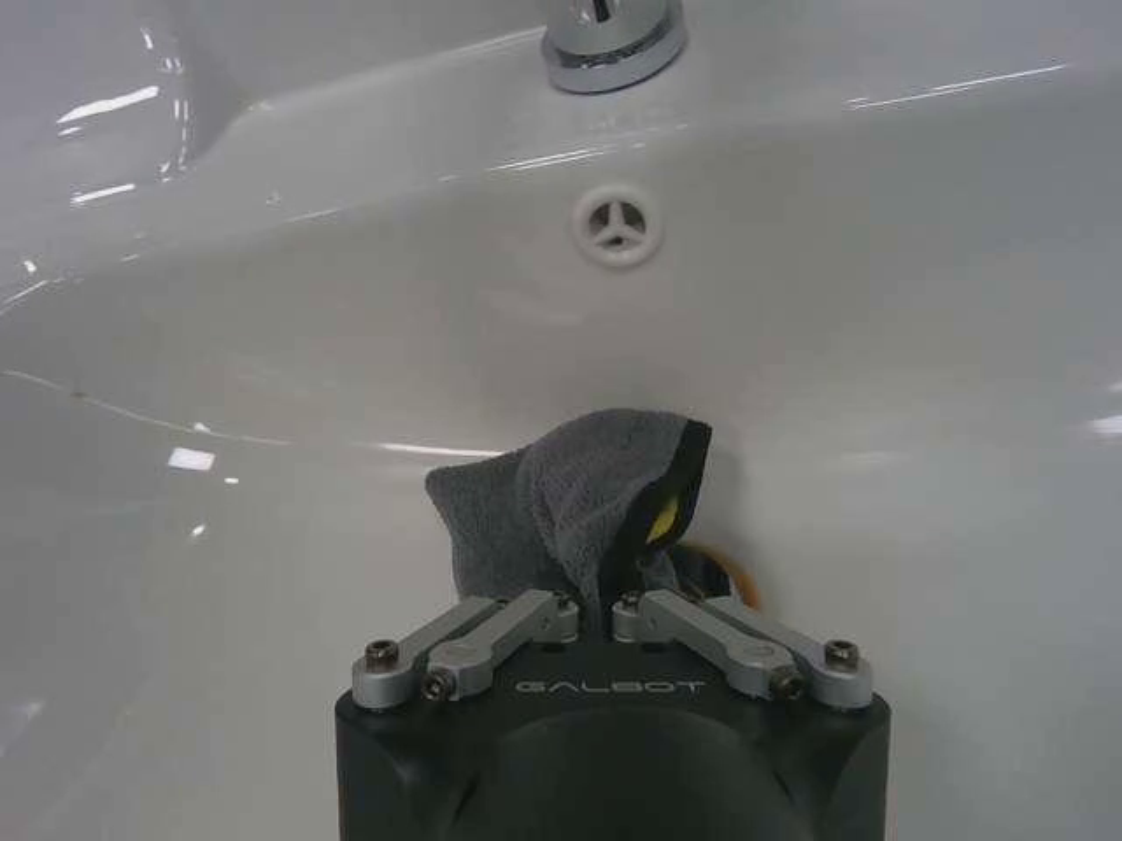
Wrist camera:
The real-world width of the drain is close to 3 centimeters.
